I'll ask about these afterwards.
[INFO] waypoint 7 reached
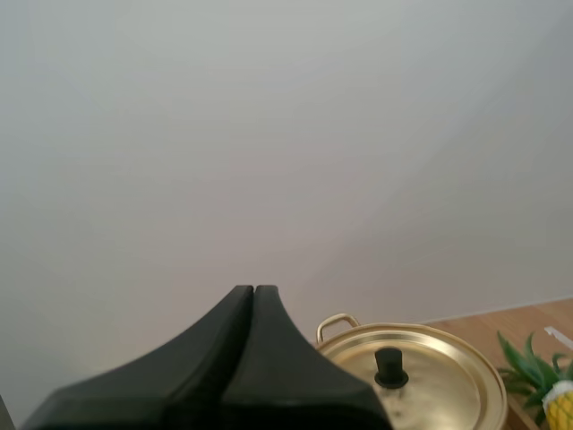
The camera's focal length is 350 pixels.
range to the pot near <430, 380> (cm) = 28.9
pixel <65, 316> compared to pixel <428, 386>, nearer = pixel <428, 386>
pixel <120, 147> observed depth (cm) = 45.0
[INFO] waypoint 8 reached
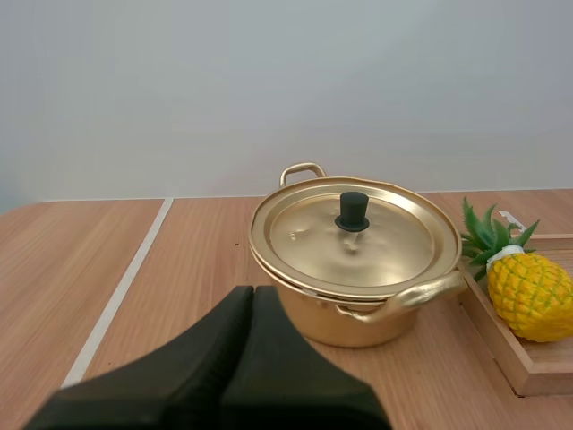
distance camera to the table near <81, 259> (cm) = 37.2
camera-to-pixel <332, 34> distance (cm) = 39.5
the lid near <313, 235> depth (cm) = 27.8
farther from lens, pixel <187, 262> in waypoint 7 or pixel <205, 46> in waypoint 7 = pixel <187, 262> in waypoint 7
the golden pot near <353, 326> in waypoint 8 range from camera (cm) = 24.7
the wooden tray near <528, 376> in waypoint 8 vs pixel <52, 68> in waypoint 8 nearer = wooden tray near <528, 376> in waypoint 8
